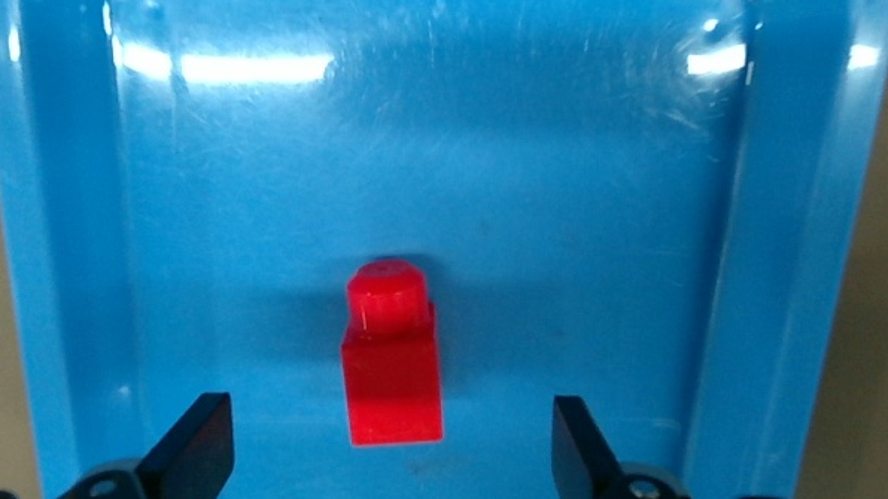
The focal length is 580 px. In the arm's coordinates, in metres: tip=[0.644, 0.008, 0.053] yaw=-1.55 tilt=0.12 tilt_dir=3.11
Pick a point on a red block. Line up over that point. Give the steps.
Red block: at (388, 350)
Spot straight below the gripper: (395, 395)
Error right in the picture ≈ -0.003 m
Error up in the picture ≈ 0.016 m
Picture right, in the arm's axes = (cos(yaw), sin(yaw)) = (cos(-1.55), sin(-1.55)) = (0.021, -1.000)
Picture up, in the arm's axes = (-sin(yaw), cos(yaw)) = (1.000, 0.021)
Move = error right · picture right + error up · picture up = -0.003 · (0.021, -1.000) + 0.016 · (1.000, 0.021) = (0.016, 0.003) m
Goal = tip + move = (0.644, 0.008) + (0.016, 0.003) = (0.660, 0.011) m
Distance to move = √(0.016² + 0.003²) = 0.016 m
Lined up before moving (within 0.02 m)? 0.016 < 0.02, so yes
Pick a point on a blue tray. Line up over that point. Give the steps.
Blue tray: at (583, 93)
Spot straight below the gripper: (395, 395)
Error right in the picture ≈ 0.065 m
Error up in the picture ≈ 0.094 m
Picture right, in the arm's axes = (cos(yaw), sin(yaw)) = (cos(-1.55), sin(-1.55)) = (0.021, -1.000)
Picture up, in the arm's axes = (-sin(yaw), cos(yaw)) = (1.000, 0.021)
Move = error right · picture right + error up · picture up = 0.065 · (0.021, -1.000) + 0.094 · (1.000, 0.021) = (0.095, -0.063) m
Goal = tip + move = (0.644, 0.008) + (0.095, -0.063) = (0.739, -0.055) m
Distance to move = √(0.095² + (-0.063)²) = 0.114 m
Lined up before moving (within 0.02 m)? 0.114 ≥ 0.02, so no
